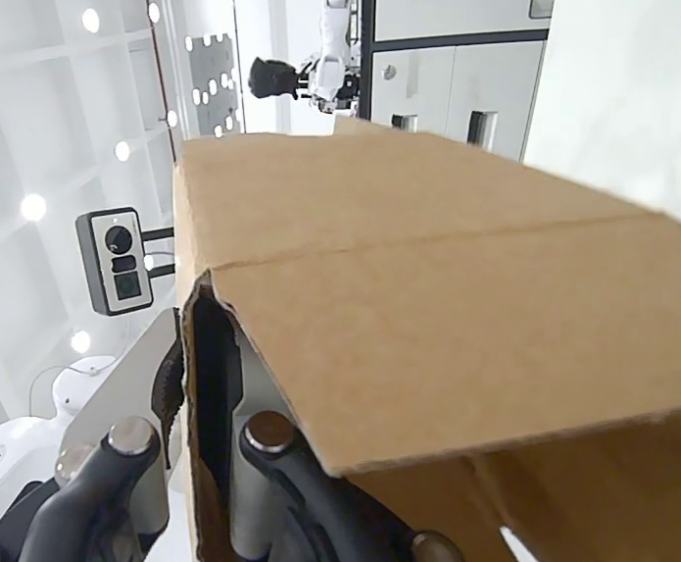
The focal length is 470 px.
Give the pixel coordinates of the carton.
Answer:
(503,331)

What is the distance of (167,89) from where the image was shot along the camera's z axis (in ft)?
19.454

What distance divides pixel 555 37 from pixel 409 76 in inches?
12.23

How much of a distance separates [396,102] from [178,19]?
20.118 ft

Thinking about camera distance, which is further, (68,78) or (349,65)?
(68,78)

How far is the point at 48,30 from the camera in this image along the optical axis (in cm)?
448.9

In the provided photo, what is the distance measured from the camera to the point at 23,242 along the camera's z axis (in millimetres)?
3993

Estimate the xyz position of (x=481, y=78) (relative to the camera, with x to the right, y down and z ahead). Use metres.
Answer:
(0.227, -0.332, 0.863)

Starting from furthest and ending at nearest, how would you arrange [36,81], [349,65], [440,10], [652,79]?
[36,81]
[349,65]
[440,10]
[652,79]

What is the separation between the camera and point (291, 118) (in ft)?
19.031

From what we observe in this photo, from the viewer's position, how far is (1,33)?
3.858 metres

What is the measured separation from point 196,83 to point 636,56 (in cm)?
635.7

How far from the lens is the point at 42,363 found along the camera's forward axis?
4165 mm

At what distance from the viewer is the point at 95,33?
509.3 cm

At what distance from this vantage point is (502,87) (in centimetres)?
86.7

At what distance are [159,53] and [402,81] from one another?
6106 millimetres

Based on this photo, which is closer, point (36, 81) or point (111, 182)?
point (36, 81)

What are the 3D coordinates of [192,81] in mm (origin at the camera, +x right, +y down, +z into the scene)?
(-1889, -2547, 5940)
